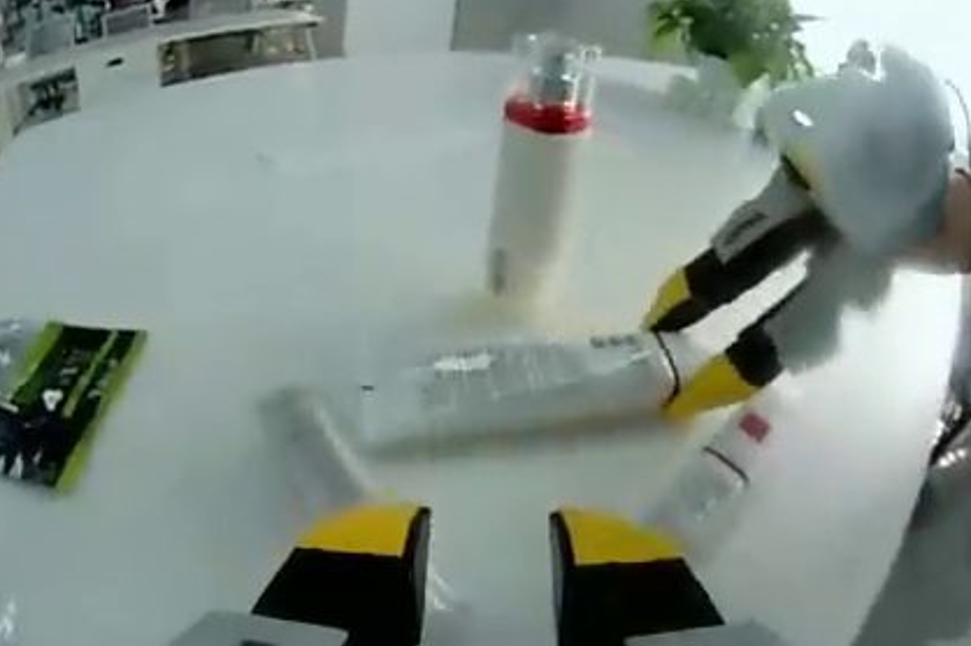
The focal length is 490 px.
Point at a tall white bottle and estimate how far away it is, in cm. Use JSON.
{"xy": [547, 110], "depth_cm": 23.4}
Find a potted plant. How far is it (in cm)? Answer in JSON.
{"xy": [728, 17], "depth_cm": 80.1}
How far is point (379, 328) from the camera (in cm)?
27.9
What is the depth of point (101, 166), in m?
0.443
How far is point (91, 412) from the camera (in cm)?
19.1
